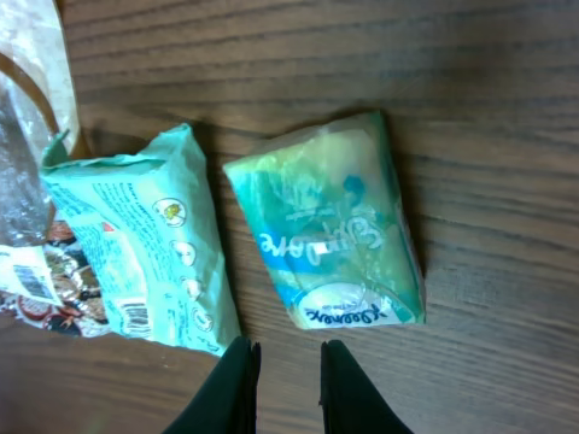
The depth of pixel 75,23 is 6.3 inches.
In the comparison between pixel 240,89 and pixel 191,363, the closer to the camera is pixel 240,89.
Pixel 256,227 lies at a distance from pixel 387,42 of about 2.9 inches.
In this image, the depth of pixel 387,42 is roughly 4.8 inches.
Straight-line distance, pixel 332,186 to pixel 240,89: 2.2 inches.
Between pixel 483,415 and pixel 75,23, the distance is 9.6 inches.
